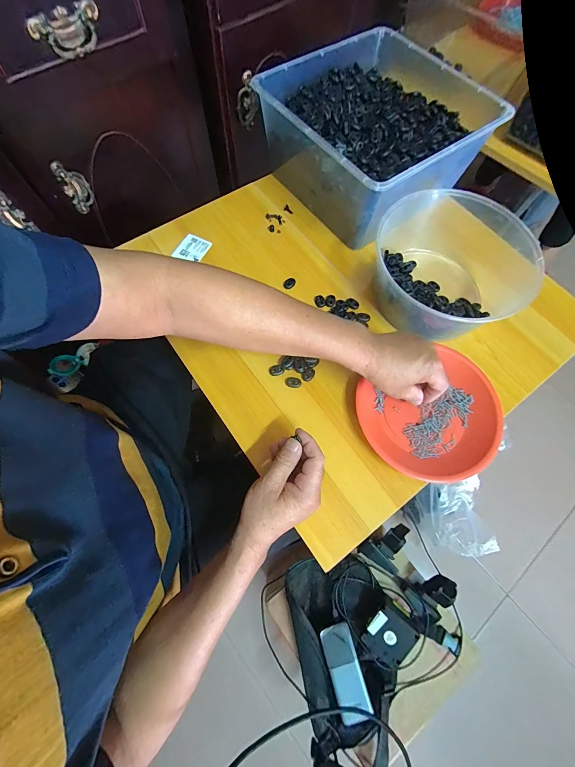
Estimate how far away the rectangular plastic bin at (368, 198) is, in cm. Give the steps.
Edges: (315, 50), (452, 187)
True size ≈ 33.6 cm
Size in the image = √((452 − 315)² + (187 − 50)²) = 194 px
Focal length ≈ 310 px
Distance = focal length × true size / size in the image = 310 × 33.6 / 194 = 53.7 cm
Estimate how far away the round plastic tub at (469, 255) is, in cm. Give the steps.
Edges: (375, 264), (543, 264)
True size ≈ 25.7 cm
Size in the image = 543 − 375 = 168 px
Distance = focal length × true size / size in the image = 310 × 25.7 / 168 = 47.4 cm
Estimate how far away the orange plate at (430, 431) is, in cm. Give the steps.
Edges: (371, 447), (495, 391)
True size ≈ 19.0 cm
Size in the image = √((495 − 371)² + (447 − 391)²) = 136 px
Distance = focal length × true size / size in the image = 310 × 19.0 / 136 = 43.3 cm
